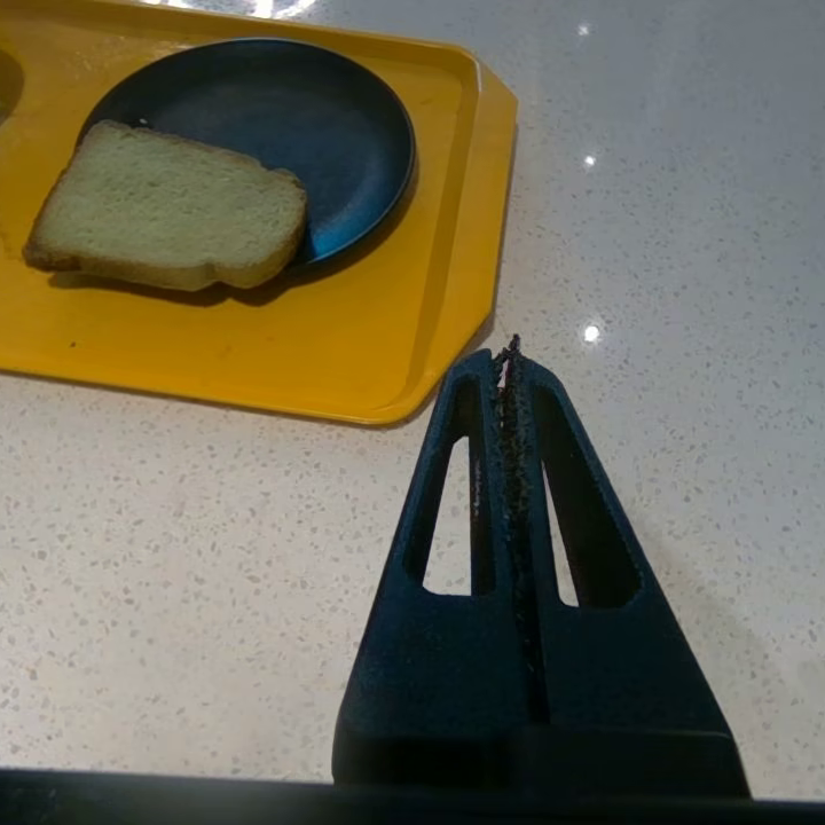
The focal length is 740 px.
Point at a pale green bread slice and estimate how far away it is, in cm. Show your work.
Pixel: (172, 215)
Edges: (53, 190), (297, 245)
Size in pixels = √((297 - 53)² + (245 - 190)²) = 250 px
Physical size ≈ 13.8 cm
Depth = focal length · physical size / size in pixels = 740 · 13.8 / 250 = 40.8 cm
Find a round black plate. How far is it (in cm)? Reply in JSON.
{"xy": [273, 99], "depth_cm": 48.1}
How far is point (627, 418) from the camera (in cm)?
38.3
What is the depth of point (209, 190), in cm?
40.8
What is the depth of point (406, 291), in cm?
41.6
